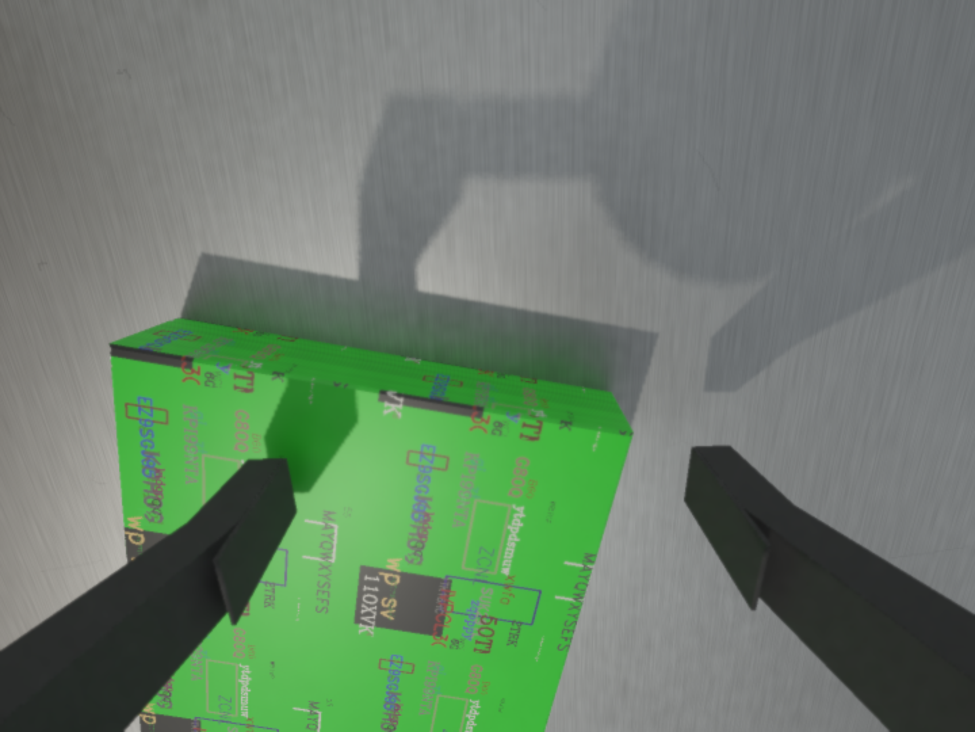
[request] Along the approach axis only, how far from the fingertips to the point at <466, 76>?
[reply] 3.4 cm.
[request] Along the approach axis only, how far from the fingertips to the point at <122, 294>?
[reply] 3.6 cm.
[request] Along the approach axis only, how far from the fingertips to the point at <599, 39>?
[reply] 3.3 cm.
[request] How far left/right must the TCP travel to sit in line with the box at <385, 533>?
[reply] 2.7 cm to the left.
